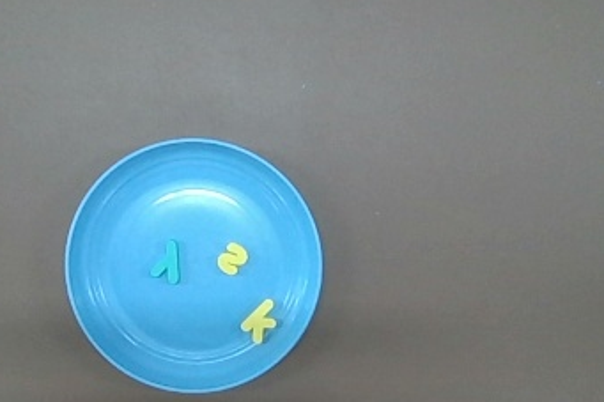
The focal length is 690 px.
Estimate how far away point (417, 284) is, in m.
0.562
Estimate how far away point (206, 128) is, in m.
0.545
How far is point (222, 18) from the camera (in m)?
0.536
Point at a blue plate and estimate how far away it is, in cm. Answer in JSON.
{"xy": [116, 330], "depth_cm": 54.5}
